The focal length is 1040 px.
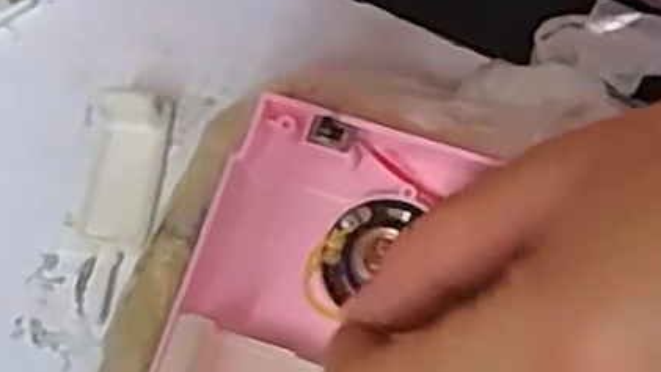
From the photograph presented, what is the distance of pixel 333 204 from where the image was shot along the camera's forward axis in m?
0.245

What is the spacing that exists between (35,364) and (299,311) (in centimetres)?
7.7

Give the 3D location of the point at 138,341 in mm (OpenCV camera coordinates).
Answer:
(-41, 33, 230)

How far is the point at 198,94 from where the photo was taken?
11.30 inches

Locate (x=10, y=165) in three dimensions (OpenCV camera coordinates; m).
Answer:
(-0.086, -0.006, 0.288)

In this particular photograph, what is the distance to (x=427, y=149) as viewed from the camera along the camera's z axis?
0.800 ft

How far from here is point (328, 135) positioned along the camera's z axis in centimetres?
23.3

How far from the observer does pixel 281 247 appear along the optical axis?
24.5 cm

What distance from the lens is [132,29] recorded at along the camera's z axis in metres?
0.295

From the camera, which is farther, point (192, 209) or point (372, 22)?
point (372, 22)

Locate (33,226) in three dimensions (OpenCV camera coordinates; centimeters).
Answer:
(-7.8, 1.0, 28.2)

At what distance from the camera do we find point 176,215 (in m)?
0.237

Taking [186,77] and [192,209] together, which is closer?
[192,209]

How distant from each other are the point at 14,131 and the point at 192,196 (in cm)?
7.8

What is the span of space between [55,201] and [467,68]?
0.381 feet

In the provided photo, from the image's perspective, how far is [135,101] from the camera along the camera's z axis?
0.271m

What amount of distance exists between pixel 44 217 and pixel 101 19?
0.058 m

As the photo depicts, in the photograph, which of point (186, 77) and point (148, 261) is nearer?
point (148, 261)

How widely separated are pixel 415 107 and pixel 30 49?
11.6 centimetres

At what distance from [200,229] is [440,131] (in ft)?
0.196

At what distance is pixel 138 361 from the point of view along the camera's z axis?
22.9 cm
